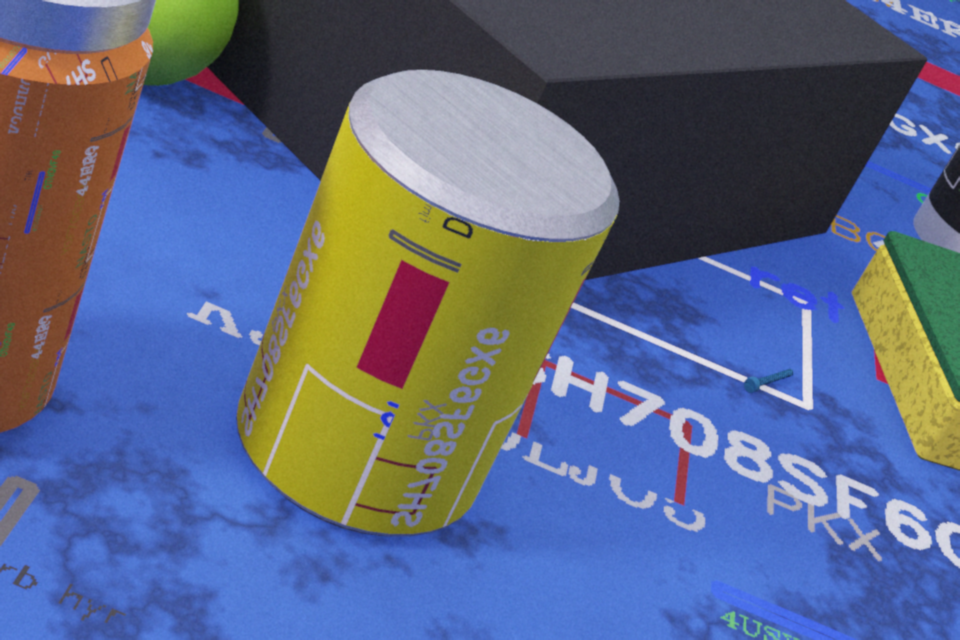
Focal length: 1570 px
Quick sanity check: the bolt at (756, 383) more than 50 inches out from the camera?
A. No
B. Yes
A. No
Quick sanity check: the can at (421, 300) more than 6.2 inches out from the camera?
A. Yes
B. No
A. Yes
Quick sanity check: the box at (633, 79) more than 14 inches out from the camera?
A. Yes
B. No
A. Yes
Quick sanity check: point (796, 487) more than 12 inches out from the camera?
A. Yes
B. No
A. Yes
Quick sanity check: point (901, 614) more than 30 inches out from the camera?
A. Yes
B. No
B. No
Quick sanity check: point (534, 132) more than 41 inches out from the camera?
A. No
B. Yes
A. No
